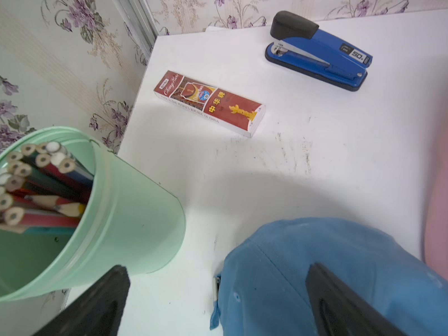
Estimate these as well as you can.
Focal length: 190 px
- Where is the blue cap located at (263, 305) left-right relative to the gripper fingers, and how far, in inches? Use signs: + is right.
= 1.1
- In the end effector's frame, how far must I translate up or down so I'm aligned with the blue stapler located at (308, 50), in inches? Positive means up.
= 4.1
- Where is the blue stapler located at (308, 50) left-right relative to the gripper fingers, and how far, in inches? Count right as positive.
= 5.2
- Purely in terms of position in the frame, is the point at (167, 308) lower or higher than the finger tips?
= lower
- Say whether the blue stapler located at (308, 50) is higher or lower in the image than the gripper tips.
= higher
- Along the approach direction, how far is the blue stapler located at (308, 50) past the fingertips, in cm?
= 25.2
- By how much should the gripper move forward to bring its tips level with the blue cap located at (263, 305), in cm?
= 0.8
